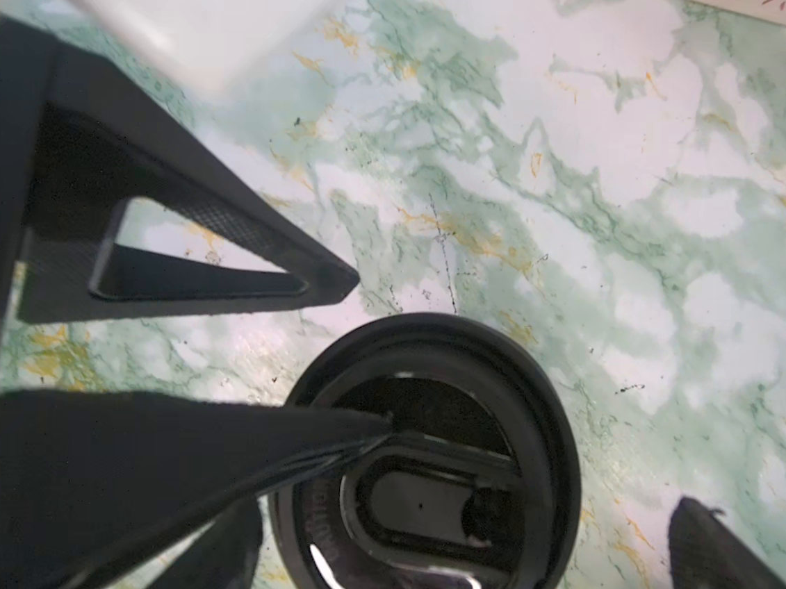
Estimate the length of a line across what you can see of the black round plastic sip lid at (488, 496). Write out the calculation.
Real size ~ 6.5 cm
Edges: (335, 473), (579, 511)
Apparent size = sqrt((579 - 335)**2 + (511 - 473)**2) = 247 px
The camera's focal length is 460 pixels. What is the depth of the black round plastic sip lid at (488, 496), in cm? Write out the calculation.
Distance from the camera = focal length * real size / apparent size = 460 * 6.5 / 247 = 12.1 cm
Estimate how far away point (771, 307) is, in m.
0.232
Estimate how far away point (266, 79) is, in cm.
25.9
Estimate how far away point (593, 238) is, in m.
0.240
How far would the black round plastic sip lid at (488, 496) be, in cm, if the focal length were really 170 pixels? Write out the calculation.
Distance from the camera = focal length * real size / apparent size = 170 * 6.5 / 247 = 4.5 cm
